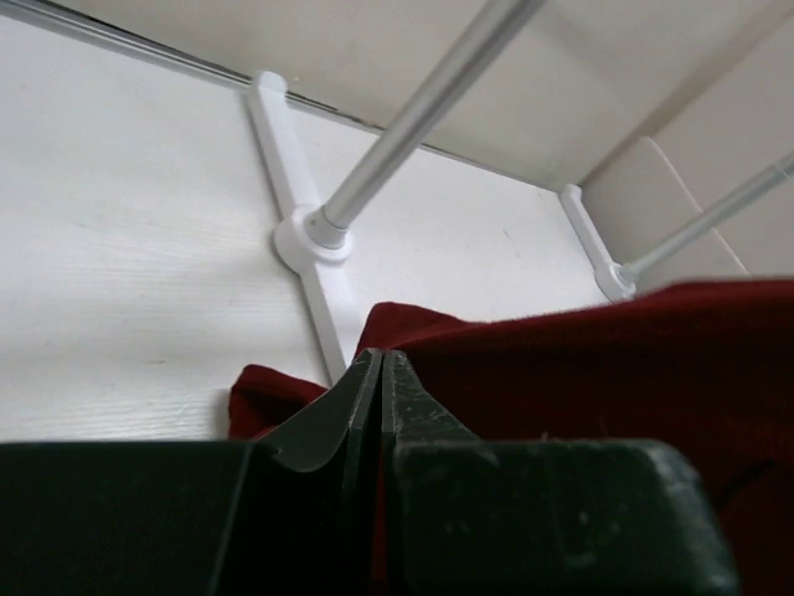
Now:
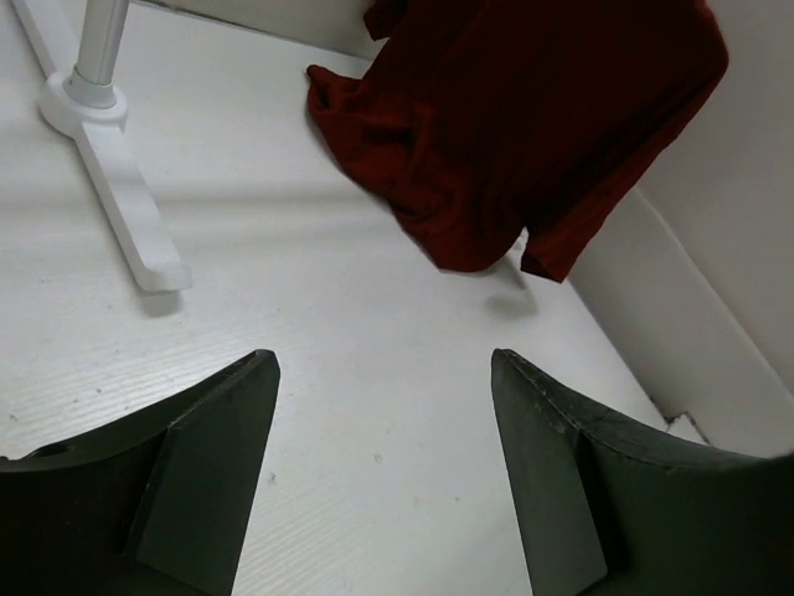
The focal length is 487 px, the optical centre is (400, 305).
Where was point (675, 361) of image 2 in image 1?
out of view
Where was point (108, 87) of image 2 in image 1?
[343, 231]
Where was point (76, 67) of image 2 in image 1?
[323, 209]
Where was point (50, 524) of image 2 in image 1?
on the gripper
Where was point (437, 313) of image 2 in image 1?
hidden
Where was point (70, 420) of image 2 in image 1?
out of view
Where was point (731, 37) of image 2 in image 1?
out of view
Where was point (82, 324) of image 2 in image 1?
hidden
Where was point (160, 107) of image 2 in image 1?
[365, 236]
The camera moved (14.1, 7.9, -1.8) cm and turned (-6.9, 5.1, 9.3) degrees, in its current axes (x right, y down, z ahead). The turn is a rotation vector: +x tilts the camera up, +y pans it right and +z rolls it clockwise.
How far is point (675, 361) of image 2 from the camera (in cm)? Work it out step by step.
Match in image 1: out of view, so can't triangulate
Depth by eye ≈ 71.8 cm
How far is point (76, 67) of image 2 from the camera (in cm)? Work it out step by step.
Match in image 1: (323, 209)
Lens distortion: small
Without the rotation = (323, 209) rotated by (6.9, -5.1, -9.3) degrees = (255, 162)
Shift in x = 255 - 76 = 179 px
Pixels from centre = 255 - 400 = -145 px
Depth = (focal length · move right - pixels from centre · move ahead) / shift = (487 · 14.1 - (-145) · (-1.8)) / 179 = (6866.7 - 261) / 179 = 6605.7 / 179 = 36.9 cm
